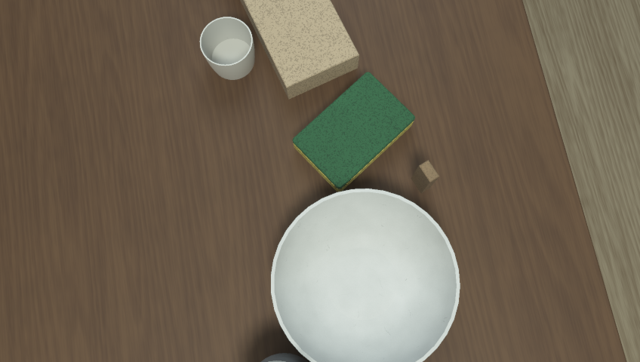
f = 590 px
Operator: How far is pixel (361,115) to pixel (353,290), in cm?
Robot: 17.1
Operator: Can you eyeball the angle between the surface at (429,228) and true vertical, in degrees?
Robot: 23
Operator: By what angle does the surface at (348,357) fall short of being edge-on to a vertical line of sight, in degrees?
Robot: 36
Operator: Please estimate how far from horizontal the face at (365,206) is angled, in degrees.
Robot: 58
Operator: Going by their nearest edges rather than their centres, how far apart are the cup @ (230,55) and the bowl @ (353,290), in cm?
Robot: 15.9
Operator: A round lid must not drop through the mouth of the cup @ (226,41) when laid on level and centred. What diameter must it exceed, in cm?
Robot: 5.0
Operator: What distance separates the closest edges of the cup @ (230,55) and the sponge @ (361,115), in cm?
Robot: 8.8
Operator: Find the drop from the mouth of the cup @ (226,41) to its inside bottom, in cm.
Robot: 4.0
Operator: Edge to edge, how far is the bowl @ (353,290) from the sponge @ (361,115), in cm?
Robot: 2.0
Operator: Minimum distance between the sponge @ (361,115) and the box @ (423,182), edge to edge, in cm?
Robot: 3.8
